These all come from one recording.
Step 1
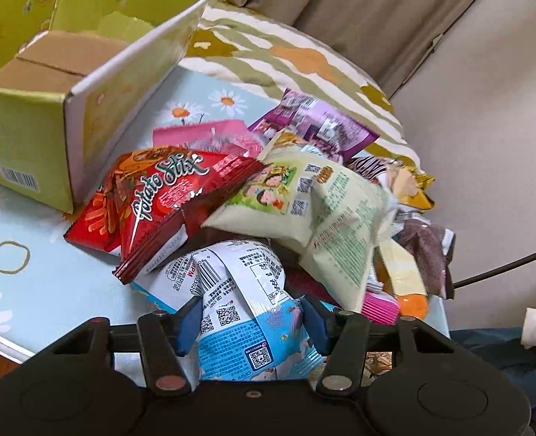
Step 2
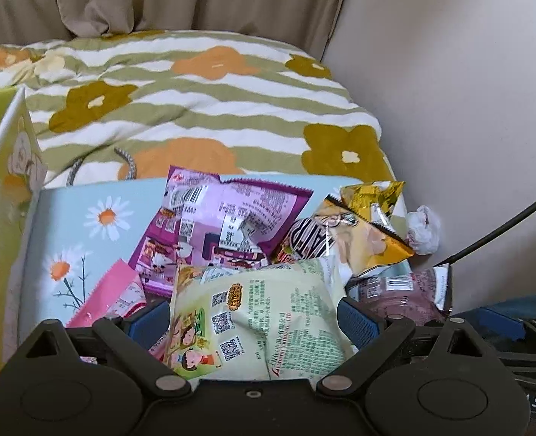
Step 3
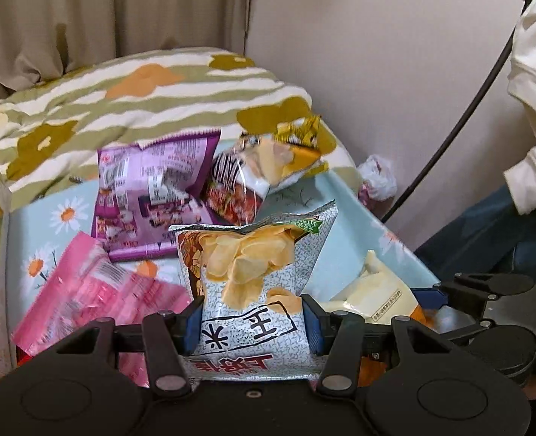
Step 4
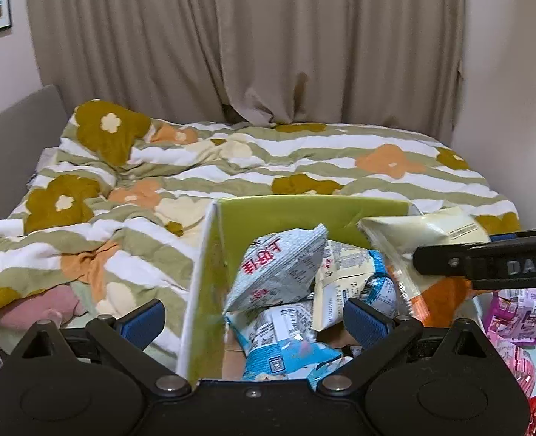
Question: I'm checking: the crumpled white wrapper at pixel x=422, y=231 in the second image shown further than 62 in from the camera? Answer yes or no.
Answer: No.

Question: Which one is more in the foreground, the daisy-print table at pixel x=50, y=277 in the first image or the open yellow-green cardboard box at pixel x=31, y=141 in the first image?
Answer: open yellow-green cardboard box

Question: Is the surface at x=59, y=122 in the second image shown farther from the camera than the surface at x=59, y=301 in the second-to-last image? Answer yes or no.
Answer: Yes.

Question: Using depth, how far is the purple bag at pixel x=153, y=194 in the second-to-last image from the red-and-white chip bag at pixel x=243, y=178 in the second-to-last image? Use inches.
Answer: 3.2

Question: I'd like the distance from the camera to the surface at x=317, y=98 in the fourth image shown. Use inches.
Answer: 48.6

